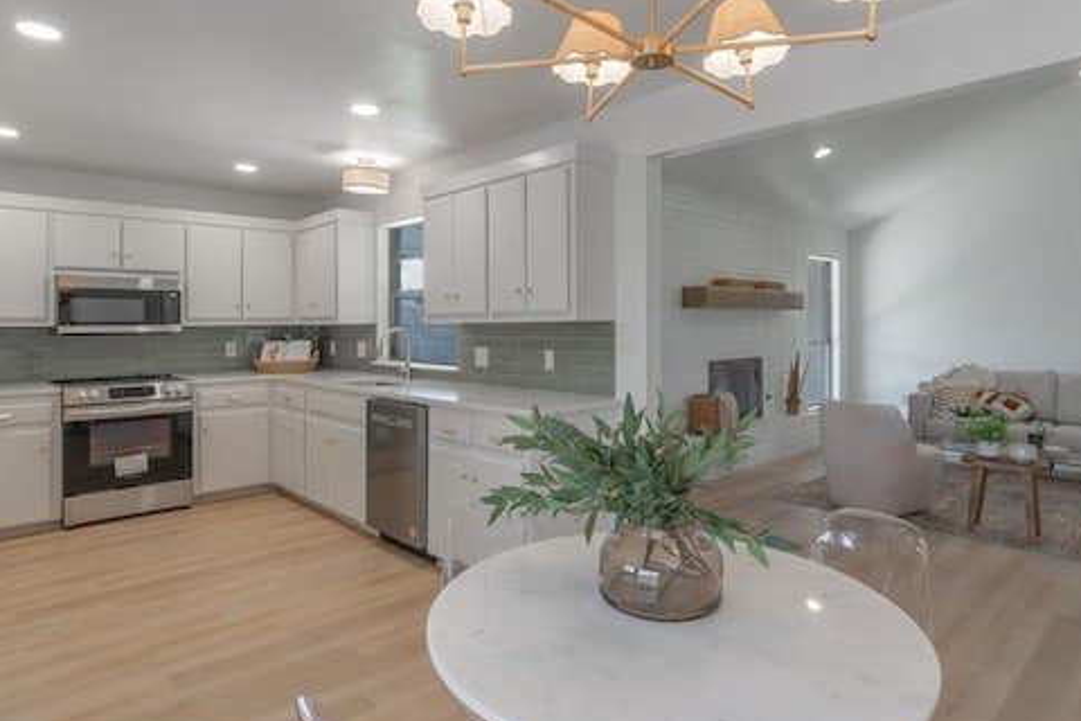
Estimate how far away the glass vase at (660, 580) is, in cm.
129.1
